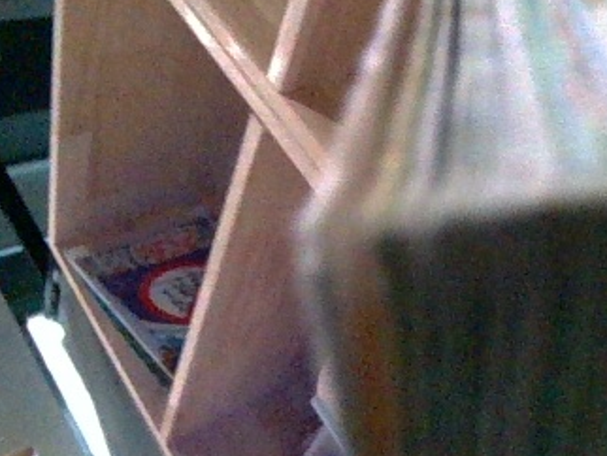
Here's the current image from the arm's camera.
[INFO] farther item, the spot at (119, 317) vs the spot at (566, 127): The spot at (119, 317).
[INFO] distant one of the spot at (229, 313), the spot at (89, 242): The spot at (89, 242).
[INFO] spatial distance the spot at (89, 242) to the spot at (229, 313): 33 centimetres.
[INFO] distance from the spot at (566, 127) to the spot at (59, 244): 92 centimetres.
[INFO] the spot at (381, 115) distance from lens: 7 centimetres.
[INFO] distance from camera to the spot at (244, 89): 48 centimetres.
[INFO] estimated 3D distance, the spot at (244, 89) to the spot at (119, 317): 48 centimetres.
[INFO] the spot at (59, 244) distance from viewpoint: 93 centimetres.
